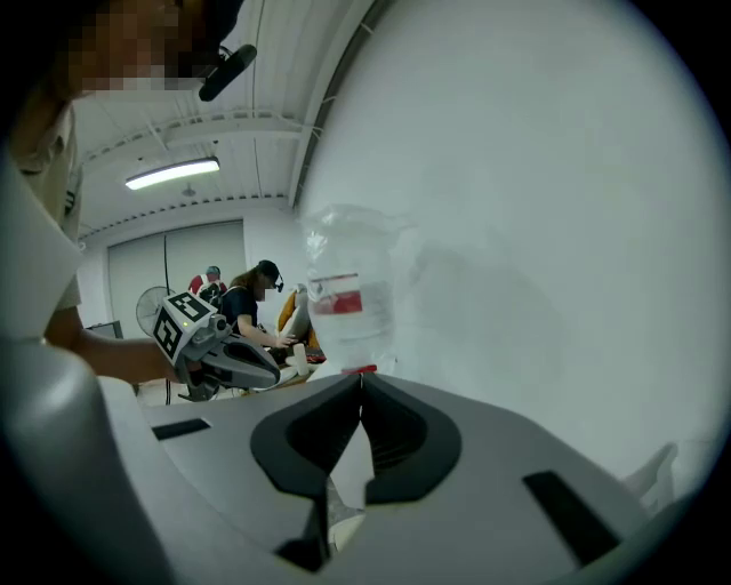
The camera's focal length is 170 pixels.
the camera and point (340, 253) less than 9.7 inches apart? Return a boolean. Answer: false
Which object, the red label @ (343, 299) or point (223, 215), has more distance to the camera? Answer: point (223, 215)
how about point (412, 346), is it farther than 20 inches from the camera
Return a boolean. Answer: true
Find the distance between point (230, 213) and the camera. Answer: roughly 305.2 centimeters
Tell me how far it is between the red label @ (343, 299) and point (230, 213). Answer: roughly 433.5 centimeters
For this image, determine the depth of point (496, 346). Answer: roughly 37.5 centimeters
